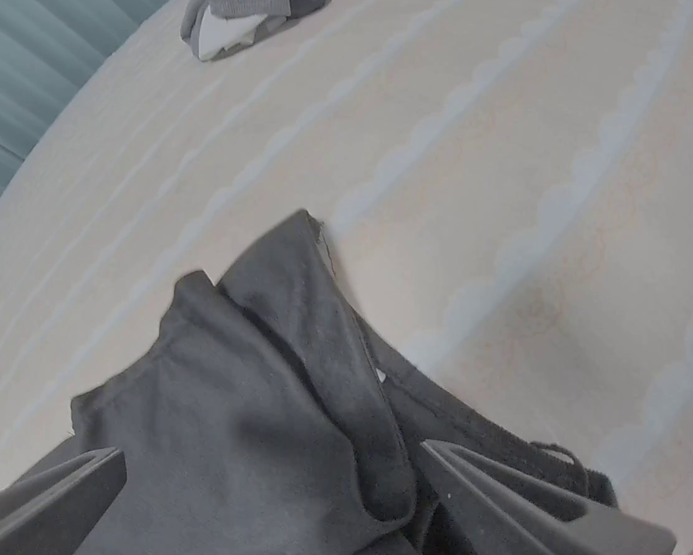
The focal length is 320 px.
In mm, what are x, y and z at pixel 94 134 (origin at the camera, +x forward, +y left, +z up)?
(422, 421, 260)

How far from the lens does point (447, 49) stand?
0.190 m

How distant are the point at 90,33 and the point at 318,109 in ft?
4.813

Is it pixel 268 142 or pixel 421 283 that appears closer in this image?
pixel 421 283

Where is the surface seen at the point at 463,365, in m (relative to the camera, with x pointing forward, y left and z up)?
(0.120, -0.045, -0.032)

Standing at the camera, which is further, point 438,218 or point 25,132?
point 25,132

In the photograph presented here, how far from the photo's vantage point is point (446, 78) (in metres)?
0.180

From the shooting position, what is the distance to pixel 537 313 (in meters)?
0.119

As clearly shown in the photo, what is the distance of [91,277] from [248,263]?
7.59 inches

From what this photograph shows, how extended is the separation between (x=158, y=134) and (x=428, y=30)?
0.276 meters

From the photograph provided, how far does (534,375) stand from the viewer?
11.1 centimetres

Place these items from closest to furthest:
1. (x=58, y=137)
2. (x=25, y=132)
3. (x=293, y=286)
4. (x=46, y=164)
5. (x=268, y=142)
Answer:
(x=293, y=286) < (x=268, y=142) < (x=46, y=164) < (x=58, y=137) < (x=25, y=132)

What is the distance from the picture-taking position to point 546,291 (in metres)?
0.121

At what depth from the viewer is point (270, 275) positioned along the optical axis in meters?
0.150

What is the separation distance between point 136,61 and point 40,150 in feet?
1.786

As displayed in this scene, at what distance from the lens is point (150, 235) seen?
0.717 feet

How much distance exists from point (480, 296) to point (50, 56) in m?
1.651

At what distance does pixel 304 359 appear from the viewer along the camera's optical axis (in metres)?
0.128

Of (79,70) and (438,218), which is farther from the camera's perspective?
(79,70)

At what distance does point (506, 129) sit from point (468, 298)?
0.091 meters

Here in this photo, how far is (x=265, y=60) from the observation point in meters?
0.267

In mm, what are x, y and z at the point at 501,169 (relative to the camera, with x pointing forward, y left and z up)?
(147, -74, 50)

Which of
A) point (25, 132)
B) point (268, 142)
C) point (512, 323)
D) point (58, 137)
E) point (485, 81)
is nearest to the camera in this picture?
point (512, 323)
